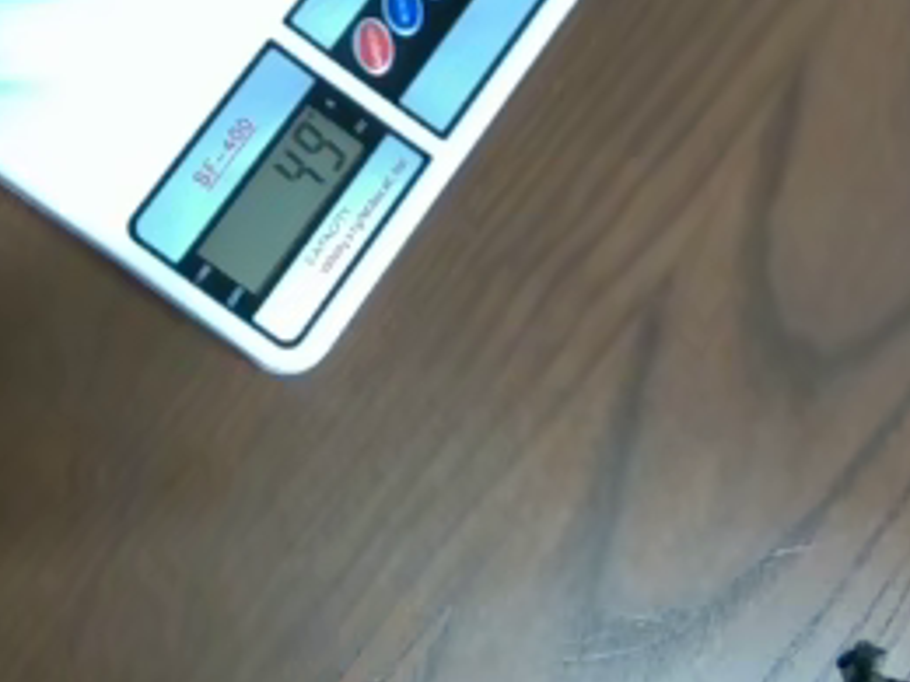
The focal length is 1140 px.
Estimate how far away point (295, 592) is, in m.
0.30
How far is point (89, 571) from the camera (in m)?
0.30
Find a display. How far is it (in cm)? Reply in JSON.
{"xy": [309, 162], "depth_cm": 30.7}
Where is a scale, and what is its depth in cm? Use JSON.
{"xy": [232, 99], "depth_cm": 30.7}
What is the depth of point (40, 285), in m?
0.32
